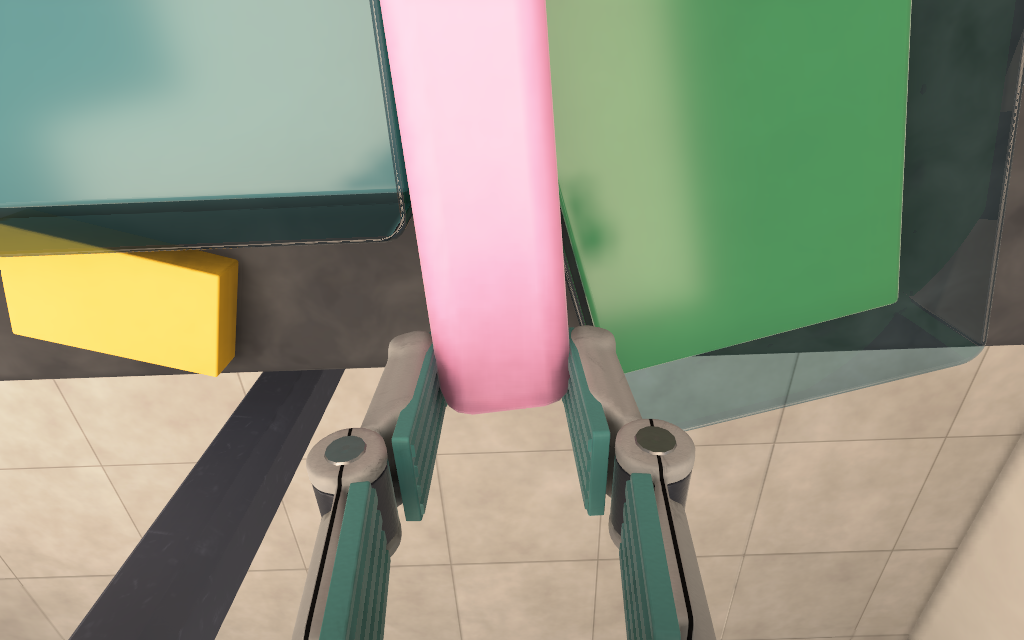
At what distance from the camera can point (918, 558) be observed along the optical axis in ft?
5.281

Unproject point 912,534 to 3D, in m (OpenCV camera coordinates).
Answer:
(1.199, 0.642, 1.557)

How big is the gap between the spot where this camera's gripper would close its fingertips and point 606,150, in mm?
185

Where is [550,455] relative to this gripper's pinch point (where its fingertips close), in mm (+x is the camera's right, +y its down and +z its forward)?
(105, 343, 1258)

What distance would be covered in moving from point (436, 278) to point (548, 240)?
27 mm

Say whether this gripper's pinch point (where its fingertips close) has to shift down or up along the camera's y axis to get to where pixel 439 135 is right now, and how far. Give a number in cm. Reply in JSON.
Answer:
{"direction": "up", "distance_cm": 5.9}

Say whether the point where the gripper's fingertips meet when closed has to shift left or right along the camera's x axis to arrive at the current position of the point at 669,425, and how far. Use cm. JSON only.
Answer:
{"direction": "right", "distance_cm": 3.4}

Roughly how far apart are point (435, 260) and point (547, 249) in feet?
0.085

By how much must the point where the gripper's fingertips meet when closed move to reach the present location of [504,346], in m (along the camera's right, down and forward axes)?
(0.000, -0.014, -0.009)

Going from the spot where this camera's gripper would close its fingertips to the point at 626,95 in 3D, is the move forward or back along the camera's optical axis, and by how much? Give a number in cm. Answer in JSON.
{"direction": "forward", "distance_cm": 12.7}

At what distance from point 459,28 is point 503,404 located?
0.085 metres

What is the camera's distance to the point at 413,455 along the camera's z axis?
0.349 ft

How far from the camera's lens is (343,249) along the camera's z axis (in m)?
0.346

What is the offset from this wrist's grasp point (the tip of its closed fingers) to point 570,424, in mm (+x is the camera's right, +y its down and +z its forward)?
(17, 7, 0)

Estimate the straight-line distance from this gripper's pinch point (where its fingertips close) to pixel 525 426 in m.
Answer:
1.236

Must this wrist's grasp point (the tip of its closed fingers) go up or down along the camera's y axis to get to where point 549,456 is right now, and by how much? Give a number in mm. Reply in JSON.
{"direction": "down", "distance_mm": 346}

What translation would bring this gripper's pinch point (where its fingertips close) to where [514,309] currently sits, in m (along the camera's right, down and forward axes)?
(0.003, -0.022, -0.012)

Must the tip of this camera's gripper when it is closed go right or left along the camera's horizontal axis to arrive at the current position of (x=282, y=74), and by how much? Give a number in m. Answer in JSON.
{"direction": "left", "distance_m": 0.111}

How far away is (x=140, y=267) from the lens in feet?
1.050

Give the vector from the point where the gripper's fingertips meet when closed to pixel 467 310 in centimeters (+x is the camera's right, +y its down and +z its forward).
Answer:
(-0.8, -2.2, -1.2)
